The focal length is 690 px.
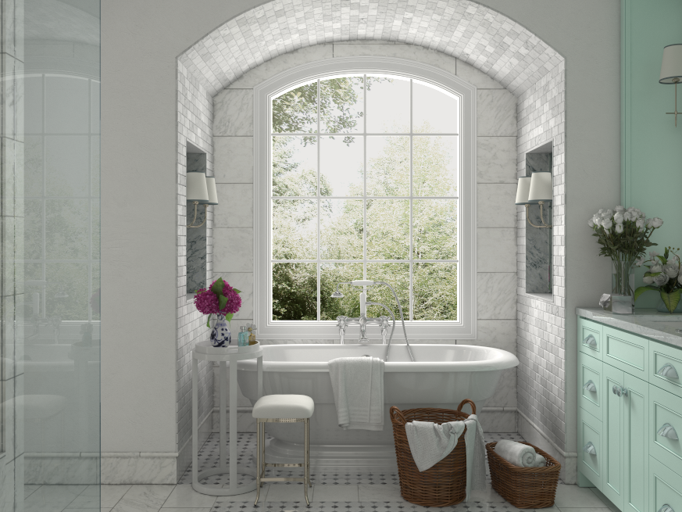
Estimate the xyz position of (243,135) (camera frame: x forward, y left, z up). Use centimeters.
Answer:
(565, 80, 99)

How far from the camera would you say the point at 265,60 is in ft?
18.4

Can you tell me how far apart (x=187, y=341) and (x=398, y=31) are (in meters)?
2.84

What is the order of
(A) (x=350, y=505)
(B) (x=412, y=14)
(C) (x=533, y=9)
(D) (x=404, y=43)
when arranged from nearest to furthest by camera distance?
1. (A) (x=350, y=505)
2. (C) (x=533, y=9)
3. (B) (x=412, y=14)
4. (D) (x=404, y=43)

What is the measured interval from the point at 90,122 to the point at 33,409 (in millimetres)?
1291

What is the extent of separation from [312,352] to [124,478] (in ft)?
5.34

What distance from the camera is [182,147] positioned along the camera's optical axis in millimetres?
4572

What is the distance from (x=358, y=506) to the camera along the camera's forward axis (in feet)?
13.5

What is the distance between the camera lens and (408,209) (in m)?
10.8

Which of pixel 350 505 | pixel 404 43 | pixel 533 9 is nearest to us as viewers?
pixel 350 505

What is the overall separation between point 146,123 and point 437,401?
8.69 feet

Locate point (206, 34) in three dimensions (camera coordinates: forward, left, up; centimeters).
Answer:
(443, 86, 143)

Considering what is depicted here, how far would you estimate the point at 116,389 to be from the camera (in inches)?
176

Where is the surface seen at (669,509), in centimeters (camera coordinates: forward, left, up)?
(320, -151, -116)

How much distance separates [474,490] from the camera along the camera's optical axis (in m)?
4.38

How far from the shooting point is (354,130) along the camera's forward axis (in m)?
10.7

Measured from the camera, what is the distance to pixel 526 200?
5127 mm

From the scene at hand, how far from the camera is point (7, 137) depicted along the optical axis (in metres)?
2.35

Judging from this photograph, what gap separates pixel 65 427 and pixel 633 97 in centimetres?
376

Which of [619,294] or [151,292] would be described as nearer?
[619,294]

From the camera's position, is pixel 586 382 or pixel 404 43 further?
pixel 404 43

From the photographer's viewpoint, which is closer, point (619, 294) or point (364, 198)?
point (619, 294)

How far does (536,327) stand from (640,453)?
1.67 m
